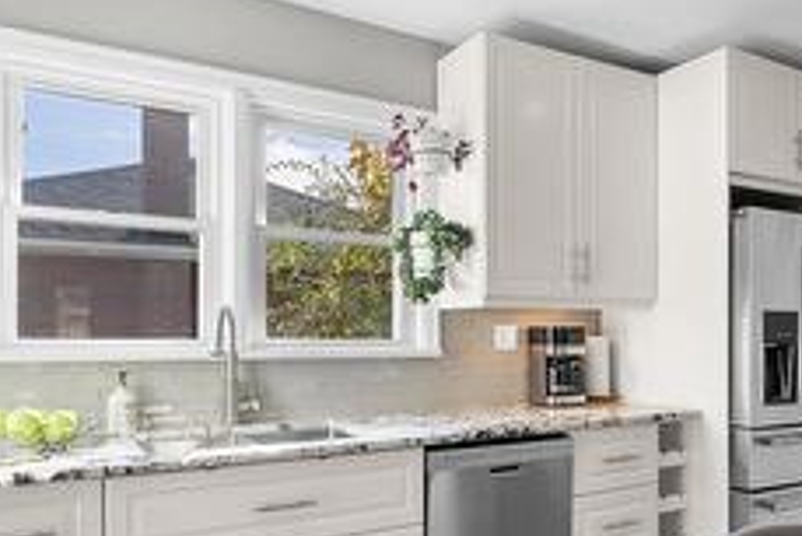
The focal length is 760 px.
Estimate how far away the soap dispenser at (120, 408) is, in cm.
251.0
